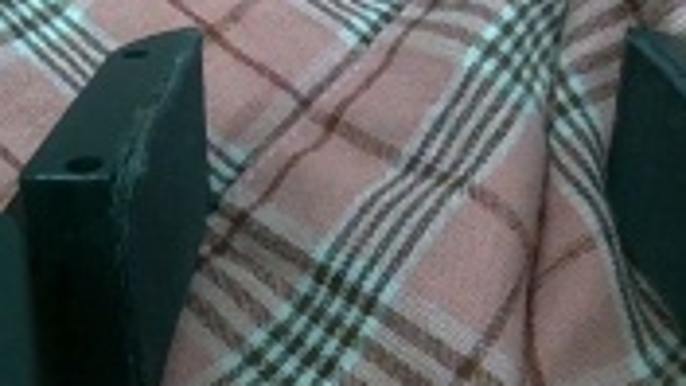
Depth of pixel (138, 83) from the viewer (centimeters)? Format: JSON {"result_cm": 9.1}
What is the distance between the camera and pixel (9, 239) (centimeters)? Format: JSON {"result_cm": 7.2}
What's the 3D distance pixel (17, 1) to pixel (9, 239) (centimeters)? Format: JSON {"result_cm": 8.4}
